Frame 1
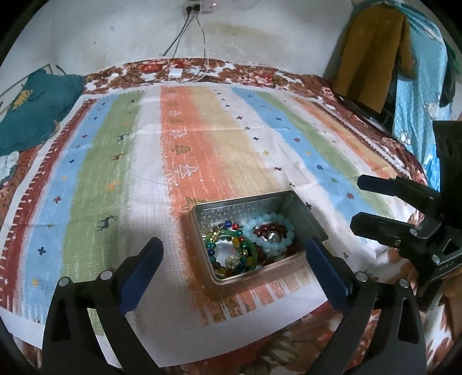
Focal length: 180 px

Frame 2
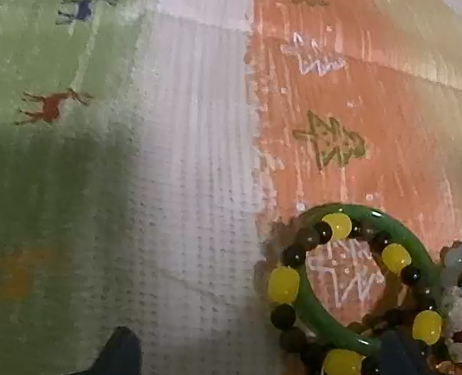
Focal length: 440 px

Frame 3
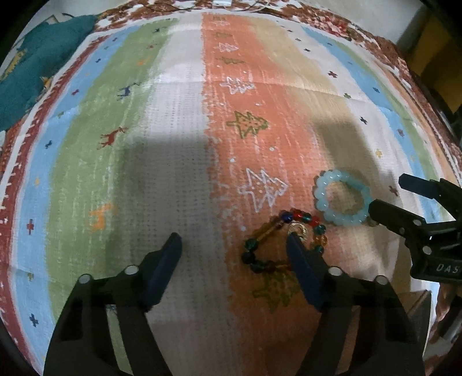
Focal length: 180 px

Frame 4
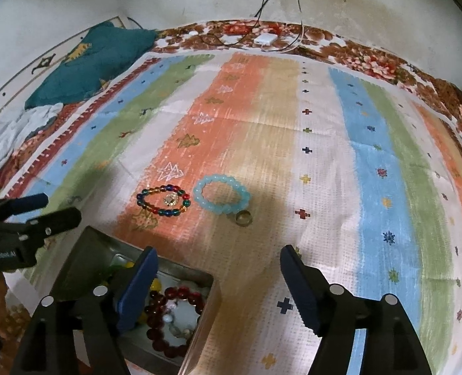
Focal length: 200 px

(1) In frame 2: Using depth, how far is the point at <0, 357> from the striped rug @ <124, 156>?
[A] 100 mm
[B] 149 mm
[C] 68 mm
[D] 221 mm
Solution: A
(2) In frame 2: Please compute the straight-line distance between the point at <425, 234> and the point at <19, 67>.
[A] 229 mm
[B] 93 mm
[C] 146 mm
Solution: A
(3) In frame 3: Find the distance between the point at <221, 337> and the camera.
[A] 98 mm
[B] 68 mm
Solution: A
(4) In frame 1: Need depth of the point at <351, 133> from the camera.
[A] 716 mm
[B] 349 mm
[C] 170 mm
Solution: A
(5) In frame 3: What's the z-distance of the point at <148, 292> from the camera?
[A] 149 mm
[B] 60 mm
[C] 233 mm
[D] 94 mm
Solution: B
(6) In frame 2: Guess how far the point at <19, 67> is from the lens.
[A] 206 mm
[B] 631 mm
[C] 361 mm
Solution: A
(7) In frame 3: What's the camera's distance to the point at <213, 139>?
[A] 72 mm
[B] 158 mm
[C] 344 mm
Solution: B
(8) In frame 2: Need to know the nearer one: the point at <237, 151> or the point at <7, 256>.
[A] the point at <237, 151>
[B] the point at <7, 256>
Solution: B
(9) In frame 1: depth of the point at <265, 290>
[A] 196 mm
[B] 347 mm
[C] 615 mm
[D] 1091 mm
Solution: A
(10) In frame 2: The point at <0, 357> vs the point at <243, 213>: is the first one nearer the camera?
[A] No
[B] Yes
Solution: B
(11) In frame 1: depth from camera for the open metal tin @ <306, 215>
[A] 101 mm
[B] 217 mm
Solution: B
